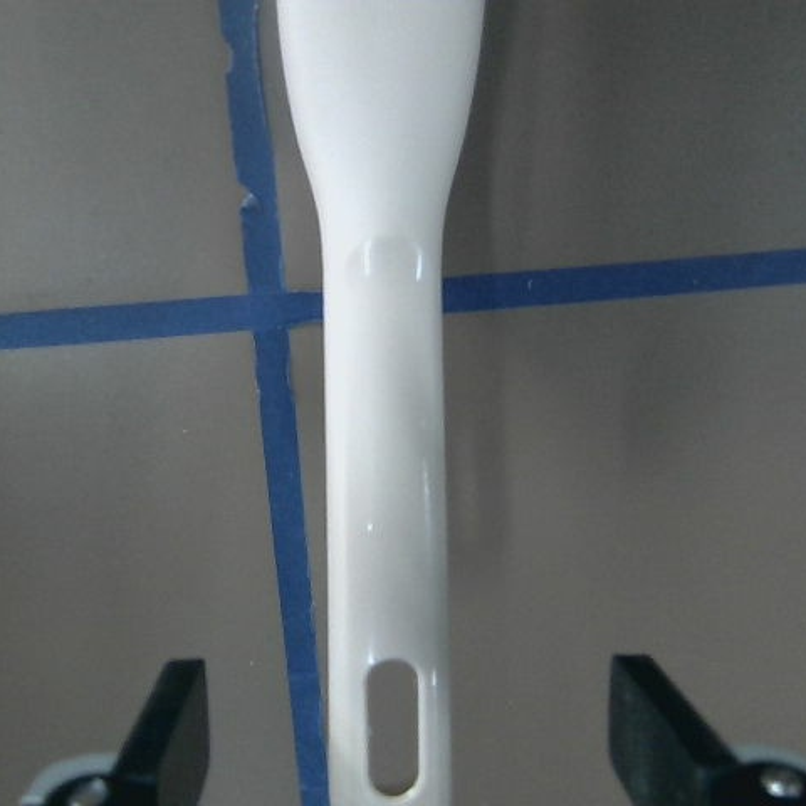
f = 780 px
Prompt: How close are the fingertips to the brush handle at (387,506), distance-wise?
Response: My estimate: 4.2 cm.

